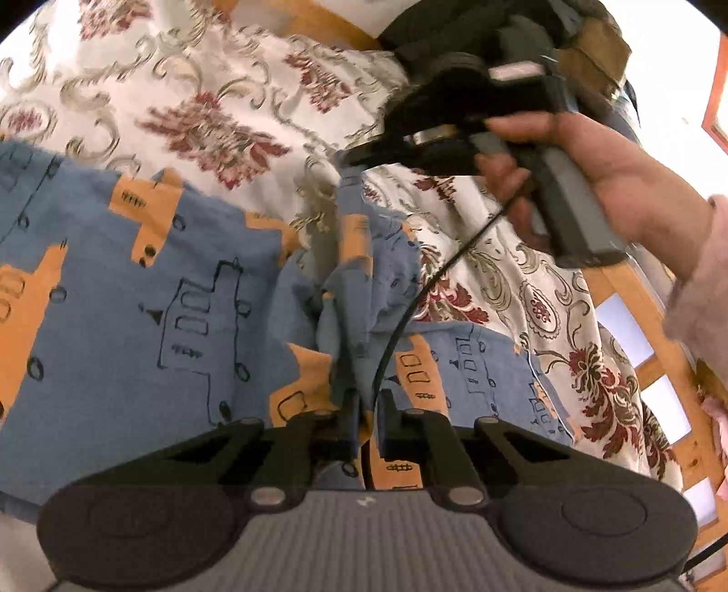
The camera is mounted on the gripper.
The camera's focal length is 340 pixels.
the spot at x=182, y=101 distance from lens: 29 cm
the spot at x=527, y=212 distance from lens: 18 cm
the spot at x=514, y=216 distance from lens: 18 cm
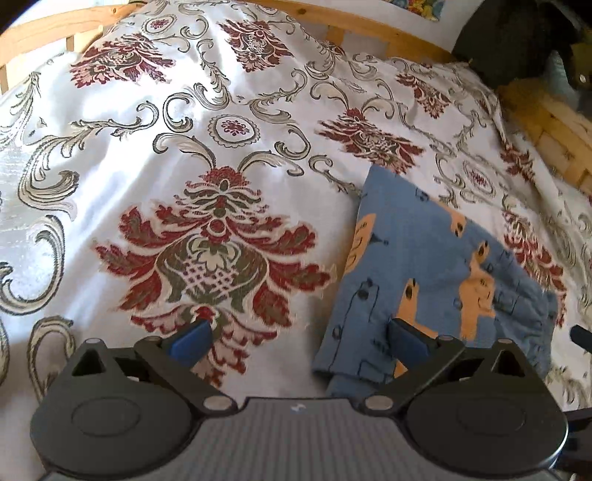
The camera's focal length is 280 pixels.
the spot at x=88, y=299 distance from lens: 13 cm
the spot at x=271, y=40 distance from lens: 41 cm
the spot at x=532, y=276 distance from lens: 25 cm
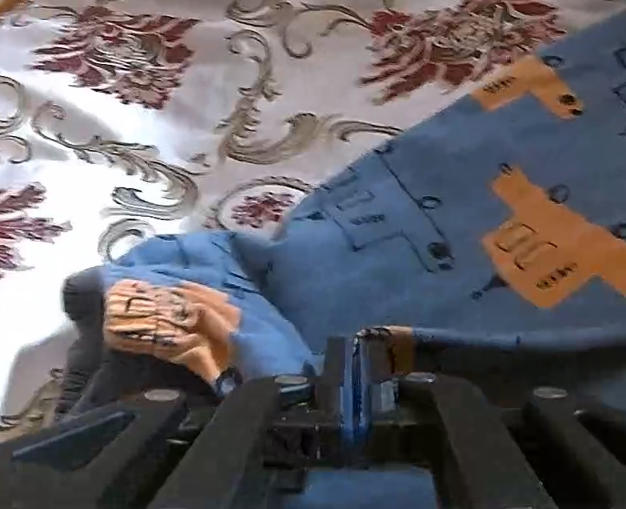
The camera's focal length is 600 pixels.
the spot at x=465, y=422 distance from lens: 9 cm
the spot at x=504, y=270 distance from lens: 22 cm
the spot at x=51, y=218 distance from lens: 32 cm
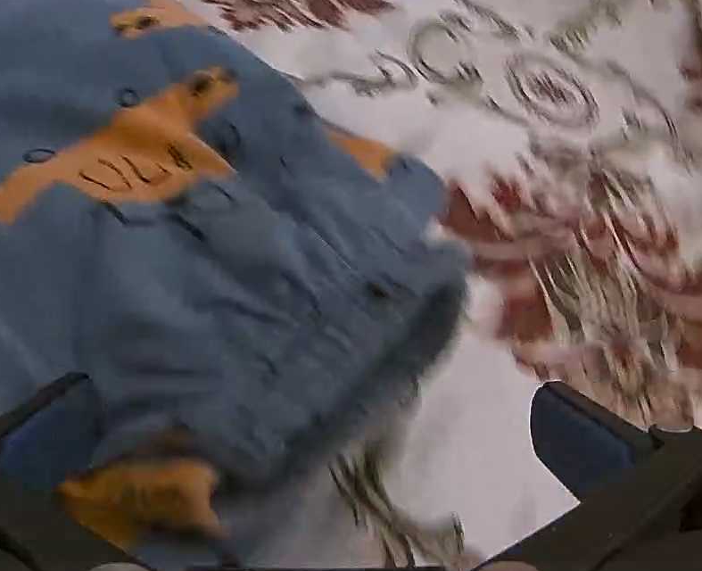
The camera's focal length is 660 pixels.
the spot at x=620, y=365 distance from lens: 23 cm
the spot at x=306, y=129 distance from lens: 21 cm
the spot at x=660, y=215 distance from lens: 30 cm
